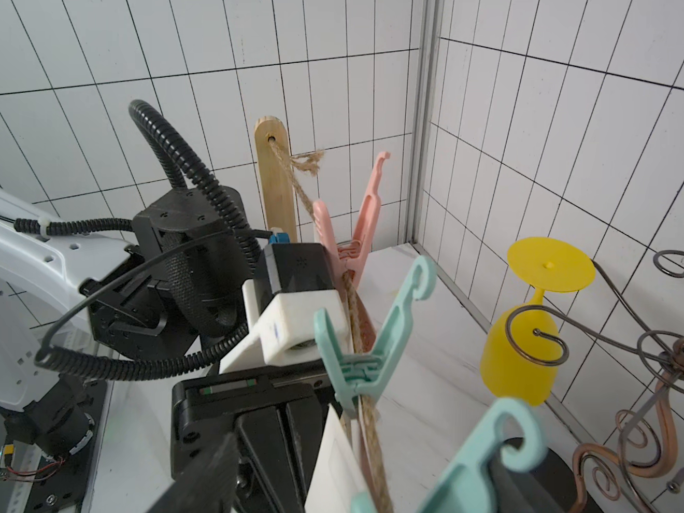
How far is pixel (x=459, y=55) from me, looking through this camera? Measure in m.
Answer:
Close to 0.668 m.
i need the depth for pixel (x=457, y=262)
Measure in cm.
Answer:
Roughly 82.1 cm from the viewpoint.
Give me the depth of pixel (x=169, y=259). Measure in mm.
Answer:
It's roughly 208 mm from the lens.
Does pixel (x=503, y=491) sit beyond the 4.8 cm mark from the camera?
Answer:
yep
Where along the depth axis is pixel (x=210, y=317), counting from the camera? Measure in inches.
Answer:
8.8 in or so.
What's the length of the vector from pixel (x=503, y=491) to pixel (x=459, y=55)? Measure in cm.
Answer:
~74.7 cm
